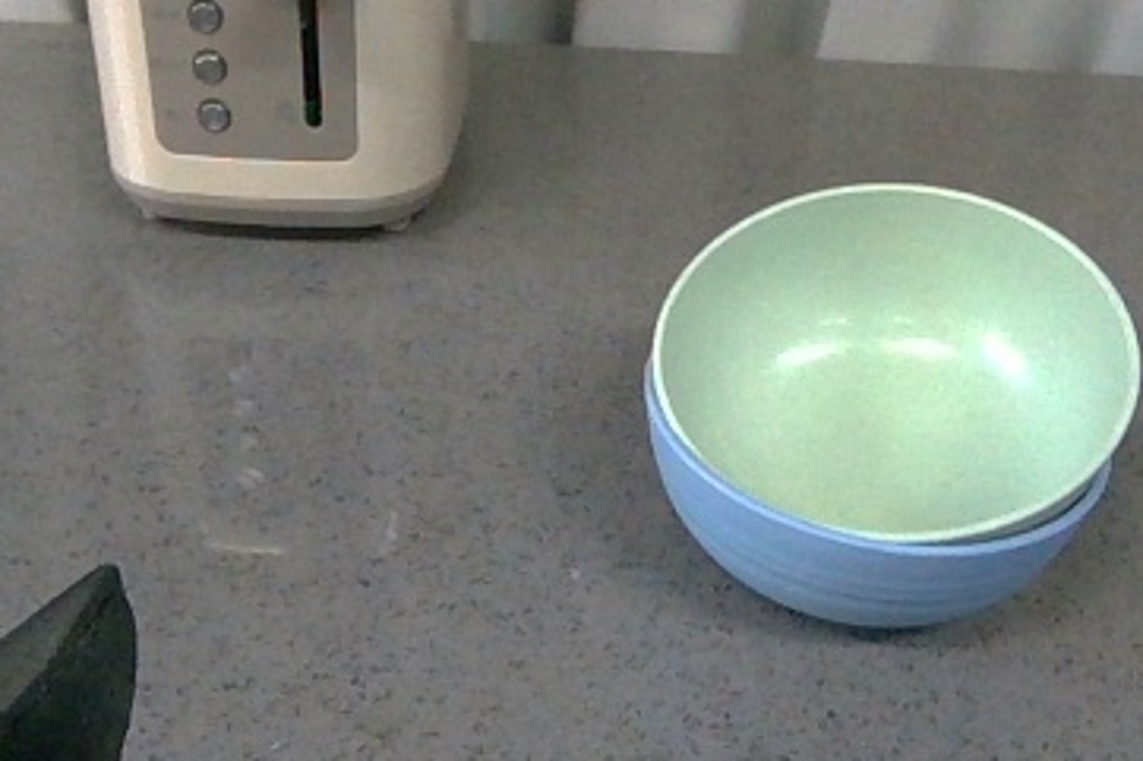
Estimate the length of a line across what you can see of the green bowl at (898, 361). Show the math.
Real span ≈ 13.0 cm
Edges: (669, 303), (1128, 418)
Span in pixels = sqrt((1128 - 669)^2 + (418 - 303)^2) = 473 px
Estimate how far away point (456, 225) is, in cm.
57.6
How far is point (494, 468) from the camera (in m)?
0.421
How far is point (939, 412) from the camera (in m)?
0.404
